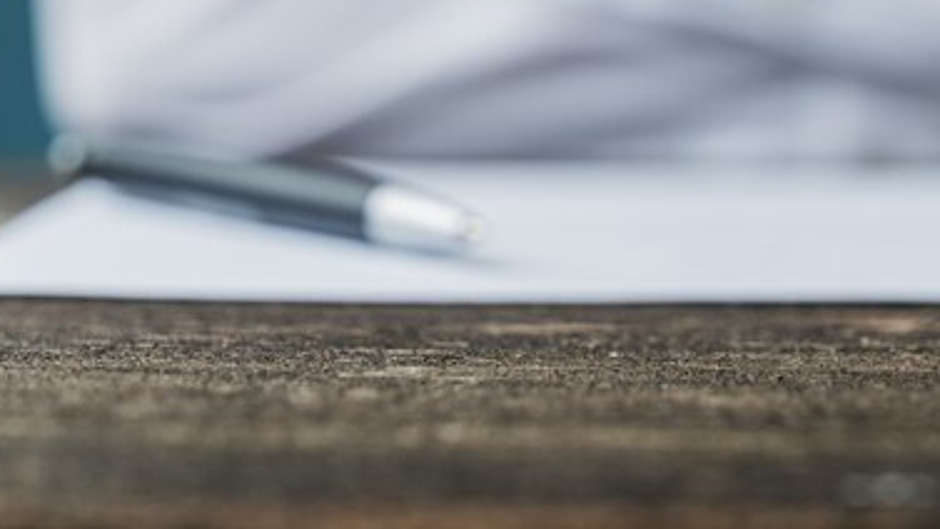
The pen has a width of 0.4 inches.
